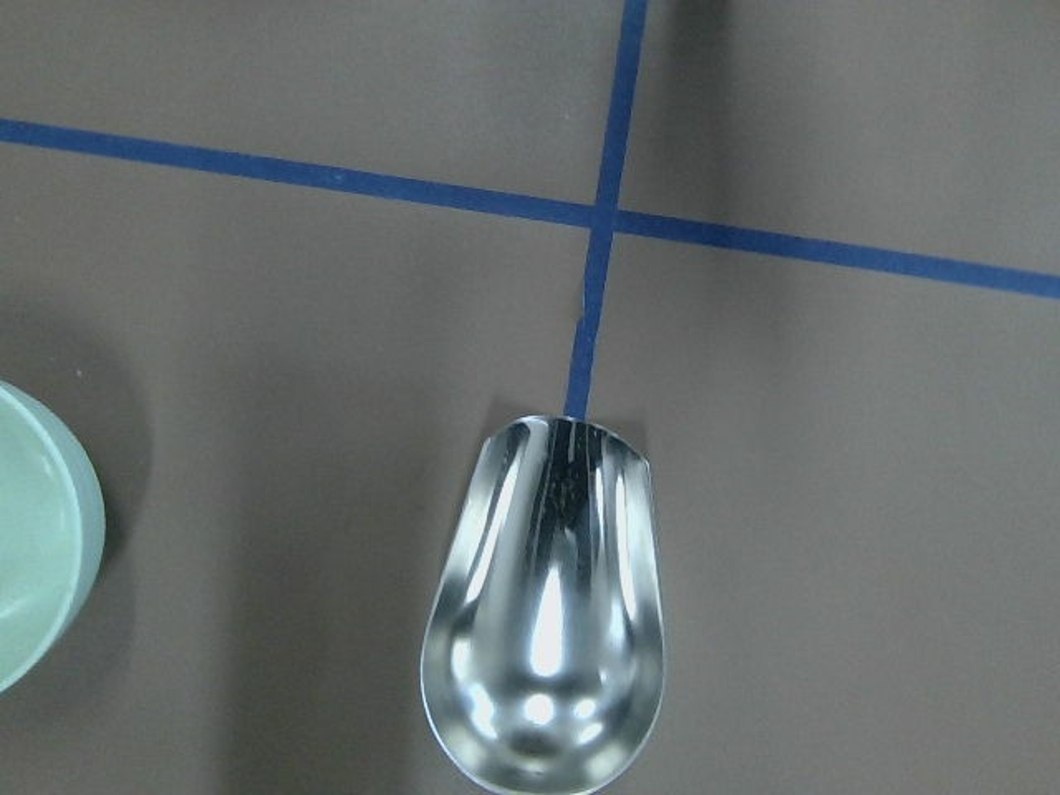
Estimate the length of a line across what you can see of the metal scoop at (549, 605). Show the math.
True size: about 9.4 cm
Edges: (434, 605), (660, 605)
Apparent size = 660 - 434 = 226 px
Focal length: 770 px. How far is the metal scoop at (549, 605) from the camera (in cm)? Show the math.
Depth = focal length * true size / apparent size = 770 * 9.4 / 226 = 32.0 cm
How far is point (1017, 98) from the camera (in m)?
0.34
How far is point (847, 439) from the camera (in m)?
0.34
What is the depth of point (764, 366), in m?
0.34
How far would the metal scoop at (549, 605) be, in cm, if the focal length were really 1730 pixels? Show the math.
Depth = focal length * true size / apparent size = 1730 * 9.4 / 226 = 72.0 cm
